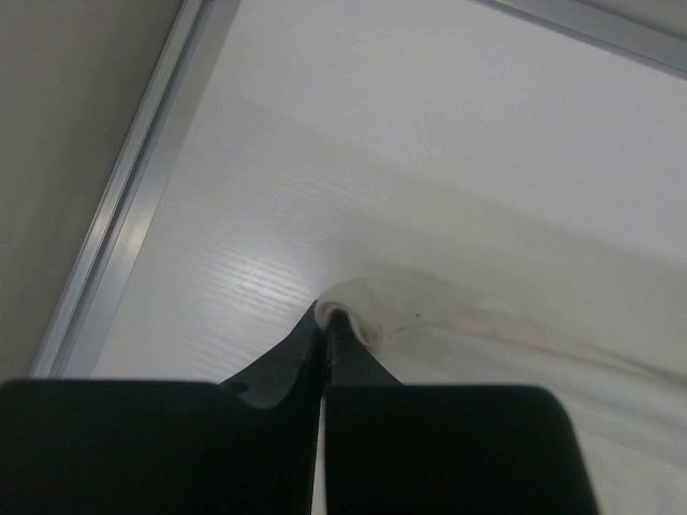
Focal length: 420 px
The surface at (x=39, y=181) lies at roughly 0.253 m from the camera.
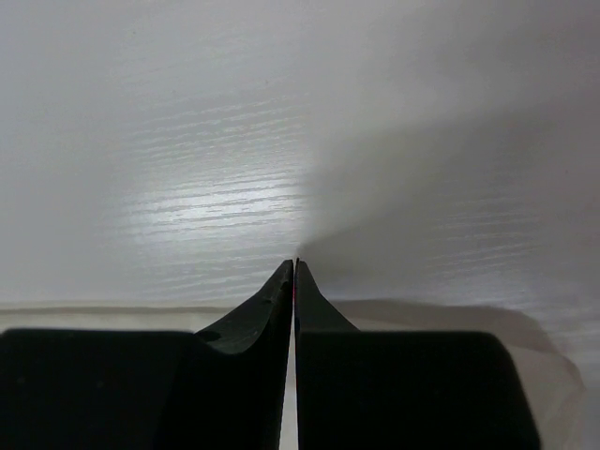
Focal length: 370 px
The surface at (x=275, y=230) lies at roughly 0.153 m from the camera.
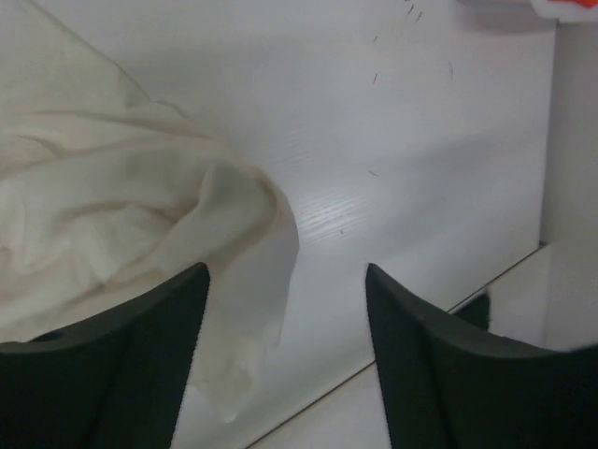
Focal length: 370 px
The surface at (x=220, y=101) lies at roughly 0.292 m from the camera.
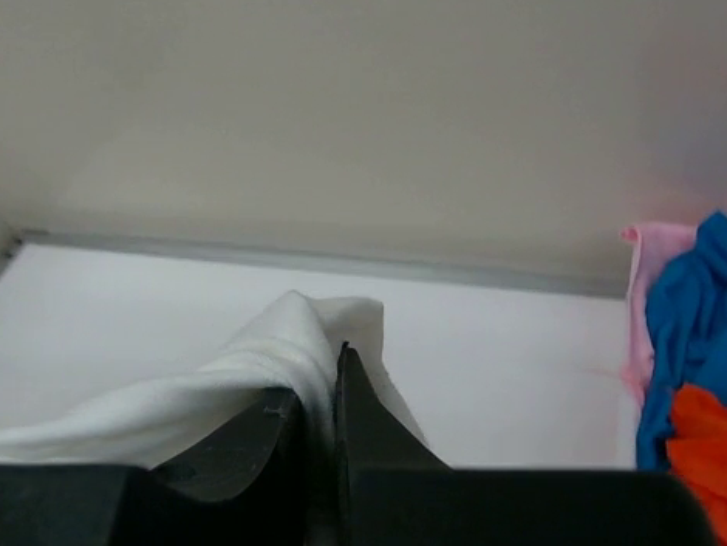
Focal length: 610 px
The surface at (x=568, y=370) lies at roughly 0.656 m from the camera.
